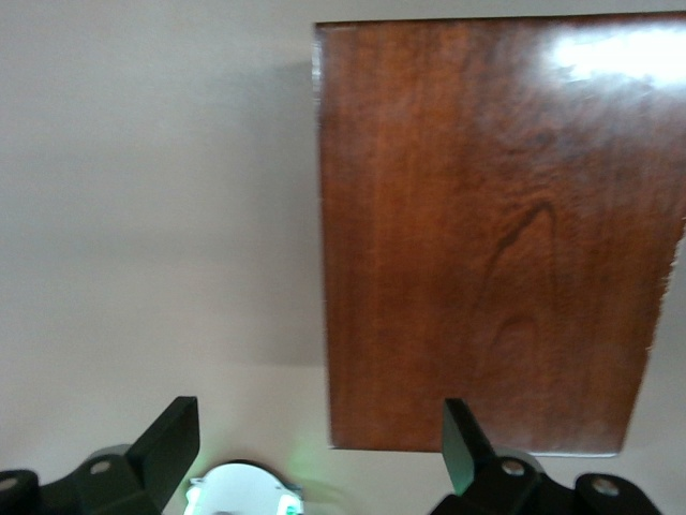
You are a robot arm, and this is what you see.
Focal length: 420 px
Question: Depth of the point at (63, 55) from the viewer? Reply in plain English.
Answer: The distance from the camera to the point at (63, 55) is 47.2 cm.

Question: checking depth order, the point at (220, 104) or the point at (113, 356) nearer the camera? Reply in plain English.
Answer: The nearer to the camera, of the point at (220, 104) and the point at (113, 356), is the point at (220, 104).

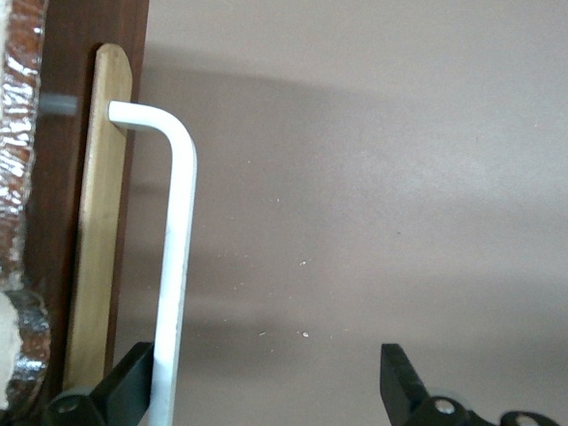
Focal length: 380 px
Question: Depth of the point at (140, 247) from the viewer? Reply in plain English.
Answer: The distance from the camera to the point at (140, 247) is 28.1 cm.

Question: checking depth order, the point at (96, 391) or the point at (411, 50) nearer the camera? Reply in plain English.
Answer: The nearer to the camera, of the point at (96, 391) and the point at (411, 50), is the point at (96, 391).

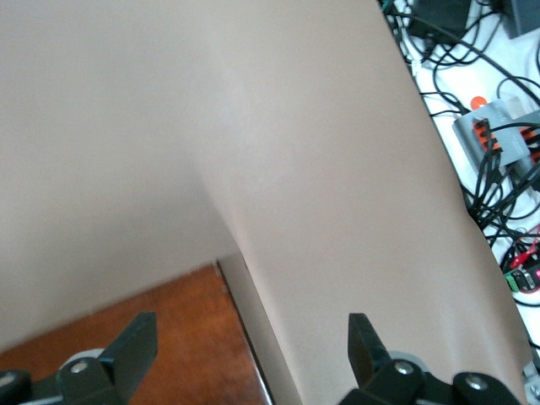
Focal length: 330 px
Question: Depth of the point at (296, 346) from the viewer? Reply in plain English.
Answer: The distance from the camera to the point at (296, 346) is 47.3 cm.

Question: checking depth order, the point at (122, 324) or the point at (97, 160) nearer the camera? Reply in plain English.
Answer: The nearer to the camera, of the point at (122, 324) and the point at (97, 160), is the point at (122, 324).

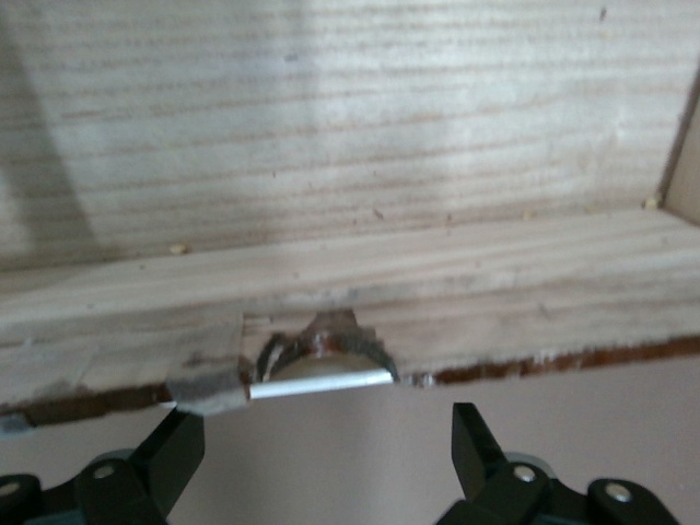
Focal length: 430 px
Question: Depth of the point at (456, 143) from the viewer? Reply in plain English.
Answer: The distance from the camera to the point at (456, 143) is 15.8 cm.

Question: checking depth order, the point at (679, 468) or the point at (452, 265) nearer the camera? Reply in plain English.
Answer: The nearer to the camera, of the point at (679, 468) and the point at (452, 265), is the point at (452, 265).

